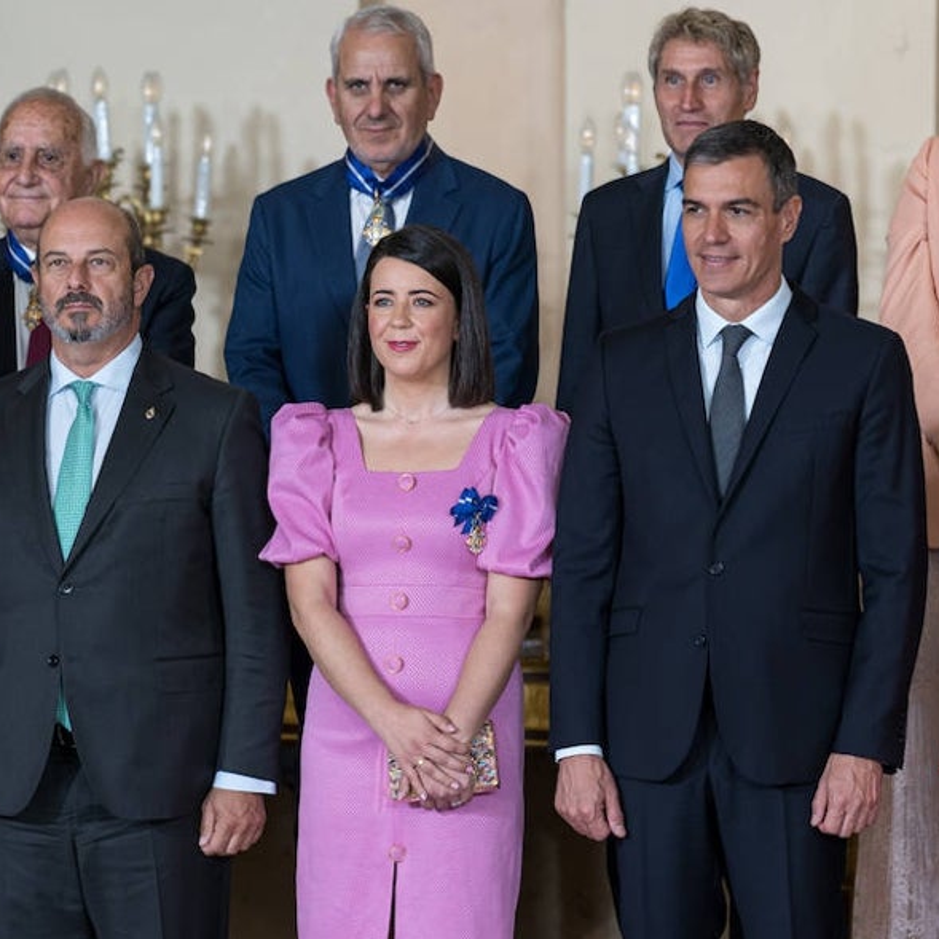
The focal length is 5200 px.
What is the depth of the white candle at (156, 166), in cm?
1264.1
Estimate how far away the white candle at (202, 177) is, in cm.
1253.9
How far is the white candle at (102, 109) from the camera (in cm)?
1268.0
